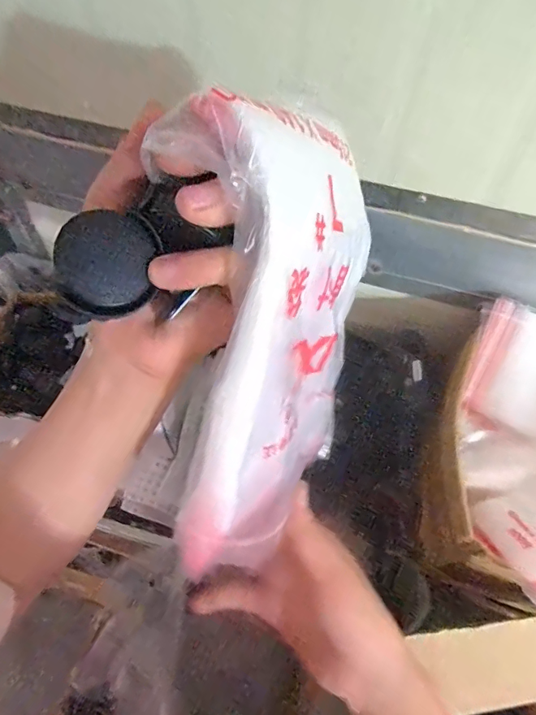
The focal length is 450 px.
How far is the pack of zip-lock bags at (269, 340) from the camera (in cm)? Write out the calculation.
Edges: (211, 90), (254, 569)
Physical size ~ 25.7 cm
Size in pixels = sqrt((254 - 211)**2 + (569 - 90)**2) = 481 px
Depth = focal length * physical size / size in pixels = 450 * 25.7 / 481 = 24.0 cm
